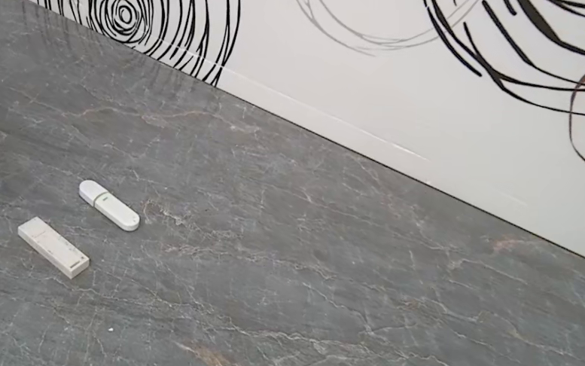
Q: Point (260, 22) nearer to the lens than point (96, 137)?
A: no
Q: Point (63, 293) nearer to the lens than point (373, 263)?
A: yes
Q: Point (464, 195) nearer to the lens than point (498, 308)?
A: no
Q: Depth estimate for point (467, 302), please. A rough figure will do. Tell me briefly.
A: Estimated at 451mm.
